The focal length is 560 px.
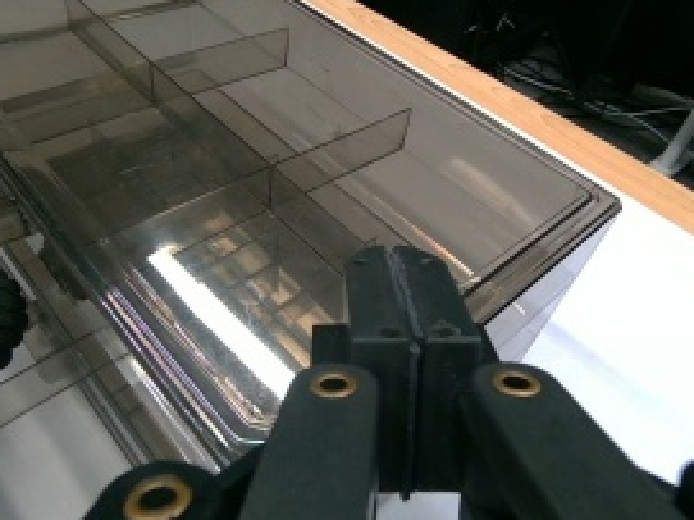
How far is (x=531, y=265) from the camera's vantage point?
139 mm

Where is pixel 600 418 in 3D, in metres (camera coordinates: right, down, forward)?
(0.104, 0.065, 0.229)

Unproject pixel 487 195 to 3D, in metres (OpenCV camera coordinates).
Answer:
(0.048, -0.022, 0.190)

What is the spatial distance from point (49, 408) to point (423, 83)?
18.0 cm

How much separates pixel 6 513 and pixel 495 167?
0.635 feet

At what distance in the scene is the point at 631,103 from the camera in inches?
72.18

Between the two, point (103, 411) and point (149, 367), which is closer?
point (149, 367)

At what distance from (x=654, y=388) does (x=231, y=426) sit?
226mm

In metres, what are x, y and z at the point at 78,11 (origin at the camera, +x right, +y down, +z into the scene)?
(-0.115, -0.106, 0.234)

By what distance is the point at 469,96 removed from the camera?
420mm

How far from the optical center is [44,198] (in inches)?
5.02

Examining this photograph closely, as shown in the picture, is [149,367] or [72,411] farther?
[72,411]

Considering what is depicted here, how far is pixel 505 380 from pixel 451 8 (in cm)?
162.4

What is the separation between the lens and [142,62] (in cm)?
20.6

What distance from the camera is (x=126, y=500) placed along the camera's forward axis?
55 millimetres

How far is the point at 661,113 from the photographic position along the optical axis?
1798mm

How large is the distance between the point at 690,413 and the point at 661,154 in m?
1.572

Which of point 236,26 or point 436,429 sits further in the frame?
point 236,26

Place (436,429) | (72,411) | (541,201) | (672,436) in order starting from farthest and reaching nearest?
(672,436)
(72,411)
(541,201)
(436,429)

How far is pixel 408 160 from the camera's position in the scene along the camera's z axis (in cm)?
21.1

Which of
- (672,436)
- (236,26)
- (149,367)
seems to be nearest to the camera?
(149,367)

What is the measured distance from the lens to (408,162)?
0.211 m

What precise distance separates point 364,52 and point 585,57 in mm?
1700
